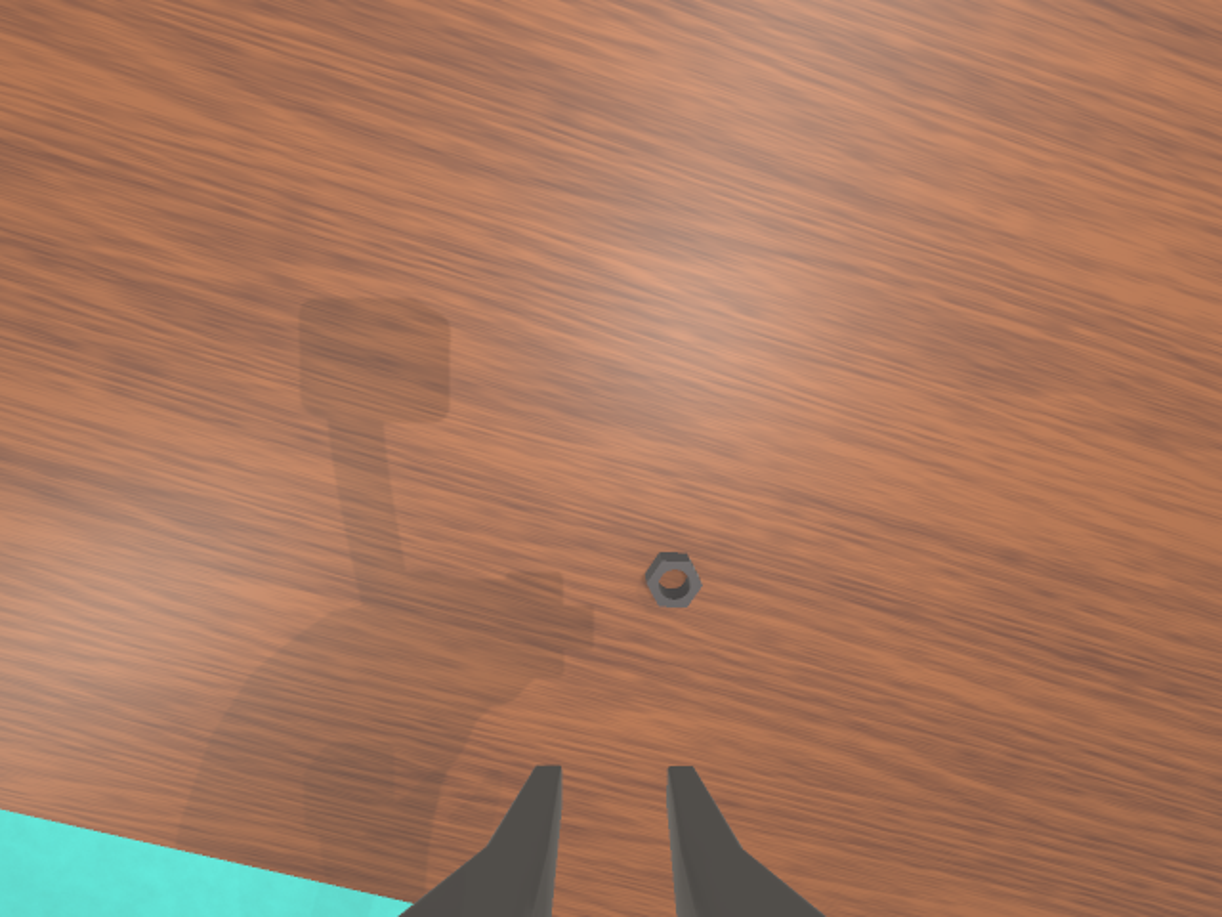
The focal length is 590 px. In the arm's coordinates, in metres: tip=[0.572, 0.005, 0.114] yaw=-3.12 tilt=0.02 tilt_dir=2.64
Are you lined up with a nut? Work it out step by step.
Nut: pixel (678, 593)
Spot straight below the gripper: (608, 519)
Error right in the picture ≈ 0.037 m
Error up in the picture ≈ -0.040 m
Picture right, in the arm's axes = (cos(yaw), sin(yaw)) = (cos(-3.12), sin(-3.12)) = (-1.000, -0.022)
Picture up, in the arm's axes = (-sin(yaw), cos(yaw)) = (0.022, -1.000)
Move = error right * picture right + error up * picture up = 0.037 * (-1.000, -0.022) + (-0.040) * (0.022, -1.000) = (-0.038, 0.039) m
New position = tip + move = (0.572, 0.005) + (-0.038, 0.039) = (0.534, 0.044) m
Length of the move = sqrt((-0.038)^2 + 0.039^2) = 0.054 m
Lined up (within 0.02 m)? 0.054 >= 0.02, so no
